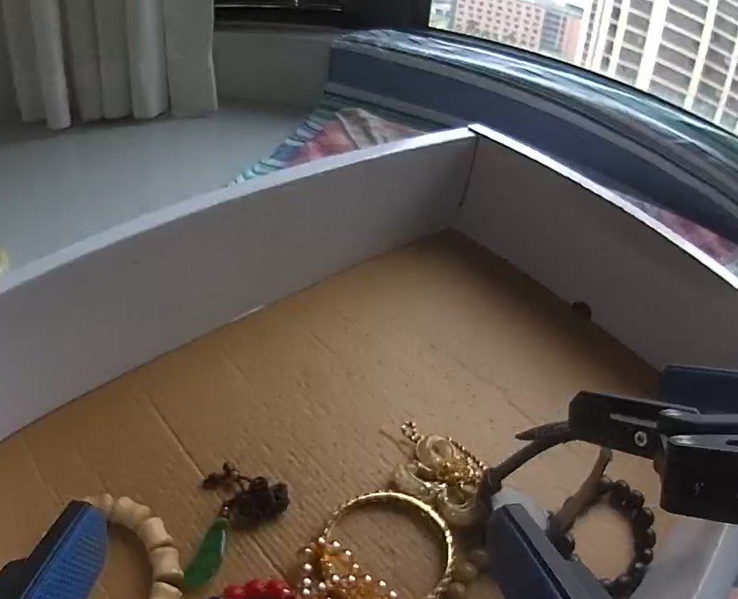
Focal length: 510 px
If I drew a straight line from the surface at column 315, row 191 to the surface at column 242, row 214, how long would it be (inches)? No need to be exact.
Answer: The distance is about 2 inches.
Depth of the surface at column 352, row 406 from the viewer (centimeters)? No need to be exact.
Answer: Its depth is about 29 centimeters.
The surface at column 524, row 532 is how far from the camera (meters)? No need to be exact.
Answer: Maybe 0.09 meters.
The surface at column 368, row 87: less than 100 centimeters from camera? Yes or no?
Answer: yes
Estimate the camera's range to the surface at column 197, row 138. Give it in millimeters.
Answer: It's about 608 millimeters away.
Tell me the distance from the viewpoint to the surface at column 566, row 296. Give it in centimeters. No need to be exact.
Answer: It's about 41 centimeters away.
